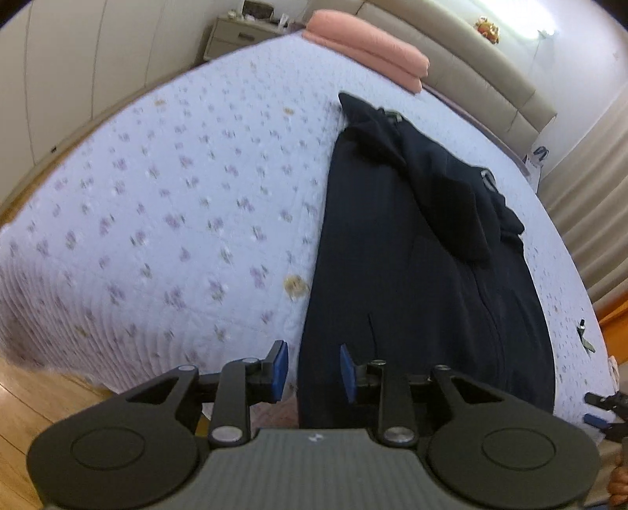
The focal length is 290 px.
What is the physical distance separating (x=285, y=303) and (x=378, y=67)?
53.93 inches

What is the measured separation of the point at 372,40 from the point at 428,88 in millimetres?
729

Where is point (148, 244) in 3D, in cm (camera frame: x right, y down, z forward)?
(-13.5, -2.7, 20.7)

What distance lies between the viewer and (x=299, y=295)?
0.817ft

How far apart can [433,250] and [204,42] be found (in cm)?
204.9

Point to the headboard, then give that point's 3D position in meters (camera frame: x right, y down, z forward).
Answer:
(471, 66), at (1.075, -1.478, 1.441)

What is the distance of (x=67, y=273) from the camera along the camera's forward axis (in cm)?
15.9

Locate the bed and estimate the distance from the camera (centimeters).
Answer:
(176,196), 24.3 centimeters

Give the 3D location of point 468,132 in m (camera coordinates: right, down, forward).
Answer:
(0.837, -0.813, 1.334)

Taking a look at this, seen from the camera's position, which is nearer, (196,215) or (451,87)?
(196,215)

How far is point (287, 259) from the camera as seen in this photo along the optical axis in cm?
26.5

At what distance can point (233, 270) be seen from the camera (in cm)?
23.3

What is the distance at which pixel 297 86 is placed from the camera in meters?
0.528

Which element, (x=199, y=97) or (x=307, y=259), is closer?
(x=307, y=259)

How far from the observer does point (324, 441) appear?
6.0cm

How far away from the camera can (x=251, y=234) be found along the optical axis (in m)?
0.261

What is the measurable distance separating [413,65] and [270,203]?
1.334m

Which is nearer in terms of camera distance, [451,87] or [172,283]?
[172,283]

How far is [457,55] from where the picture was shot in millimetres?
1409
